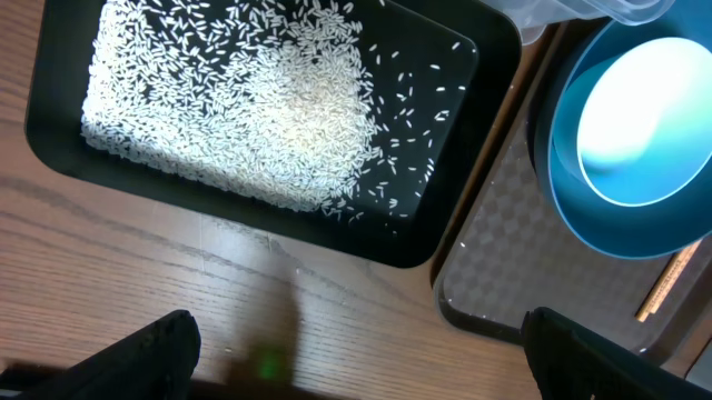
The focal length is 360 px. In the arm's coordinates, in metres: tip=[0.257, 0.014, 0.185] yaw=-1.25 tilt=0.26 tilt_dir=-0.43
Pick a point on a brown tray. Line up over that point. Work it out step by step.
Brown tray: at (520, 267)
Going straight down, the gripper lands at: (312, 179)
Gap right in the picture ~ 0.190 m
Gap up in the picture ~ -0.088 m
Picture right, in the arm's axes = (cos(yaw), sin(yaw)) = (cos(-1.25), sin(-1.25)) = (0.315, -0.949)
Picture up, in the arm's axes = (-sin(yaw), cos(yaw)) = (0.949, 0.315)
Move = gap right * picture right + gap up * picture up = 0.190 * (0.315, -0.949) + (-0.088) * (0.949, 0.315) = (-0.024, -0.208) m
Target = tip + move = (0.257, 0.014) + (-0.024, -0.208) = (0.233, -0.194) m
Distance to move = sqrt((-0.024)**2 + (-0.208)**2) = 0.209 m
Already lined up (within 0.02 m)? 0.209 >= 0.02, so no
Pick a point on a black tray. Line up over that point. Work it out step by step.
Black tray: at (458, 18)
Going straight down, the gripper lands at: (312, 179)
Gap right in the picture ~ 0.103 m
Gap up in the picture ~ 0.116 m
Picture right, in the arm's axes = (cos(yaw), sin(yaw)) = (cos(-1.25), sin(-1.25)) = (0.315, -0.949)
Picture up, in the arm's axes = (-sin(yaw), cos(yaw)) = (0.949, 0.315)
Move = gap right * picture right + gap up * picture up = 0.103 * (0.315, -0.949) + 0.116 * (0.949, 0.315) = (0.143, -0.061) m
Target = tip + move = (0.257, 0.014) + (0.143, -0.061) = (0.400, -0.047) m
Distance to move = sqrt(0.143**2 + (-0.061)**2) = 0.155 m
Already lined up (within 0.02 m)? 0.155 >= 0.02, so no
